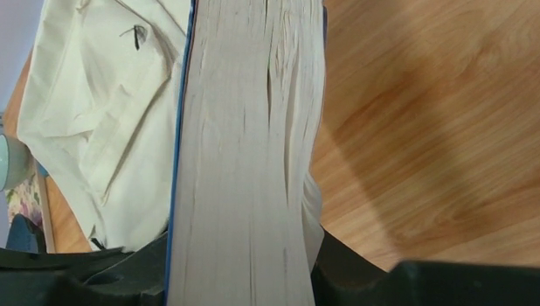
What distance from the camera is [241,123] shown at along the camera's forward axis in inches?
3.23

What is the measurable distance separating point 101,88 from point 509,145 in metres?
0.40

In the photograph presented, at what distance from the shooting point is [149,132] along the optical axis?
15.50 inches

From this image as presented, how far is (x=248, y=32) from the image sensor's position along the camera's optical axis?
0.297ft

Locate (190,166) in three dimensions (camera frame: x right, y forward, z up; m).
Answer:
(-0.017, 0.077, -0.003)

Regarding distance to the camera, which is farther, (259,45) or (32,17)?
(32,17)

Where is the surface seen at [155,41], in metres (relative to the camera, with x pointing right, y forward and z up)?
(-0.117, 0.380, 0.114)

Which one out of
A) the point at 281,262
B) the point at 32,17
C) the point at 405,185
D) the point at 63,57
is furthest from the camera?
the point at 32,17

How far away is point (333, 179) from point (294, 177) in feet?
0.71

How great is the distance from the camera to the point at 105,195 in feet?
1.49

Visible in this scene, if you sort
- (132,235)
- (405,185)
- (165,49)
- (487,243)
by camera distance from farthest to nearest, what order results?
(132,235), (165,49), (405,185), (487,243)

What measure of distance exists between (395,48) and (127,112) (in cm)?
27.0

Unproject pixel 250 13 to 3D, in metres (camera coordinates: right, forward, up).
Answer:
(-0.005, 0.093, 0.034)

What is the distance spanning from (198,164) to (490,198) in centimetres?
20.5

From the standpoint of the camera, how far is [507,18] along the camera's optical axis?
222 mm

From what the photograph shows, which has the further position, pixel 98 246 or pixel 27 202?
pixel 27 202

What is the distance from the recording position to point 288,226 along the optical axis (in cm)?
7.6

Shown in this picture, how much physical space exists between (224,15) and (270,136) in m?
0.03

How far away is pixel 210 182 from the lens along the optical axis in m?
0.08

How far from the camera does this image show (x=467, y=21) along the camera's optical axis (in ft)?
0.77

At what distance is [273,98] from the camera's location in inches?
3.36

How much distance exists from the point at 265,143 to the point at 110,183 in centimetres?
41.1

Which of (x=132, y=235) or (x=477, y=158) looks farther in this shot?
(x=132, y=235)
